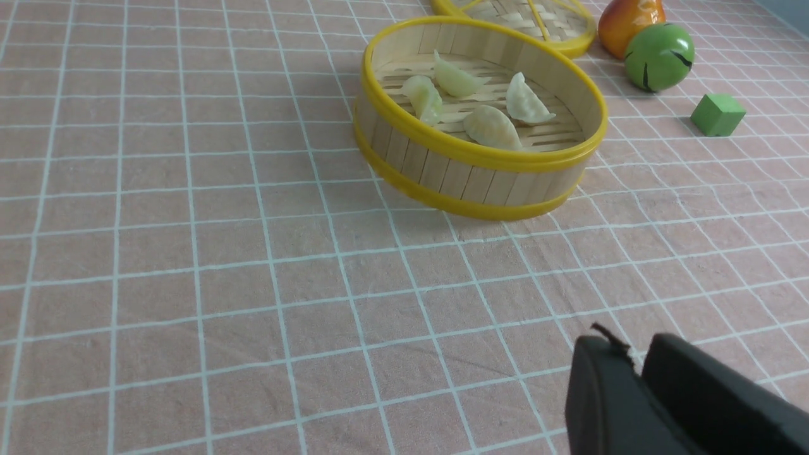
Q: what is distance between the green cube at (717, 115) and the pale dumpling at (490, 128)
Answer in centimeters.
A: roughly 32.6 centimeters
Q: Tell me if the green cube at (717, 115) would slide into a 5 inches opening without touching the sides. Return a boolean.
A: true
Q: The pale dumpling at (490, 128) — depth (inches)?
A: roughly 19.5 inches
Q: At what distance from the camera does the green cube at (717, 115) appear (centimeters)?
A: roughly 65.5 centimeters
